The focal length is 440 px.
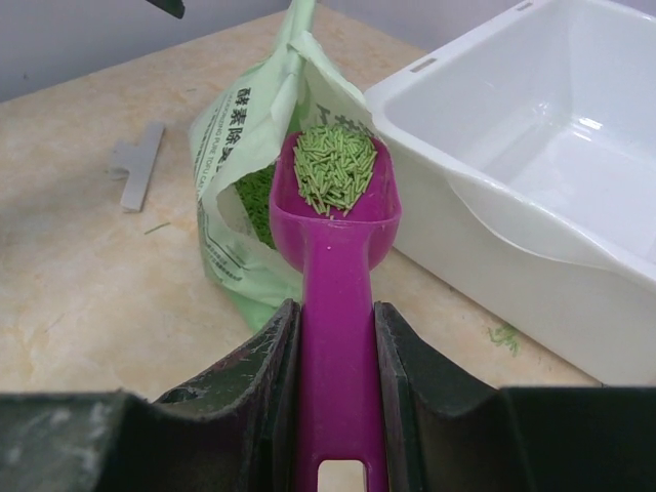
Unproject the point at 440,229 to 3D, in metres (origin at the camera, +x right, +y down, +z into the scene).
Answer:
(0.092, -0.014, 0.355)

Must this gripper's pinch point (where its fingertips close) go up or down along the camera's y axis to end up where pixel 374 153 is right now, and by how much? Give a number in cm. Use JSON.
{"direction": "up", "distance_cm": 6.1}

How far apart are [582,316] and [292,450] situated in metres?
0.279

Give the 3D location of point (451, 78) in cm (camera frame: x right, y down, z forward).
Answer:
(11.7, -15.9, 41.3)

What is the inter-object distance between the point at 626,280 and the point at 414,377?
236mm

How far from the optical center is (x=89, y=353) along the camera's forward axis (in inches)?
14.29

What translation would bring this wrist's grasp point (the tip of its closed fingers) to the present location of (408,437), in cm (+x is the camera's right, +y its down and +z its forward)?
(0.8, 1.0, -7.8)

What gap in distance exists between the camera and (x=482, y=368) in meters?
0.357

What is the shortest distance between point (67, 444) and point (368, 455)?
0.258ft

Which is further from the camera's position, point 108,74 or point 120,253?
point 108,74

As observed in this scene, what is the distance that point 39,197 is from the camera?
1.570ft

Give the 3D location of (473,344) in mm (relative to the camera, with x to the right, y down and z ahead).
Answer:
(125, 85, 371)

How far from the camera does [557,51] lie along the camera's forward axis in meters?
0.555

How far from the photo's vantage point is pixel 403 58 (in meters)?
0.709

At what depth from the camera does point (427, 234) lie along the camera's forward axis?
373mm

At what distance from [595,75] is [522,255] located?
398mm

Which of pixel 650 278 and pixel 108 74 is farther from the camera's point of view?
pixel 108 74

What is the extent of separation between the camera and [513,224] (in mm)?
286

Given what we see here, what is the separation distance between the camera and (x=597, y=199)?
49.3 cm

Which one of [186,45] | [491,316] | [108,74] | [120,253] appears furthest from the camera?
[186,45]

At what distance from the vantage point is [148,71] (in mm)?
657

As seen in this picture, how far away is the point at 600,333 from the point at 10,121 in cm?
67.6

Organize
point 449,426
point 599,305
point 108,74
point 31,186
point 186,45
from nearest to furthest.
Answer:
point 449,426, point 599,305, point 31,186, point 108,74, point 186,45

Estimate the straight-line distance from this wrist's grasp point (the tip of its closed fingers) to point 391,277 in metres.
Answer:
0.274

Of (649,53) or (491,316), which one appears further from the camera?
(649,53)

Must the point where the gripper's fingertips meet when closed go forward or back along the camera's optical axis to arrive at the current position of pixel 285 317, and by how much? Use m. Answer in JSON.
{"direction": "back", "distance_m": 0.025}

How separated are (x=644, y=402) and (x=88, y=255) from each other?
1.531ft
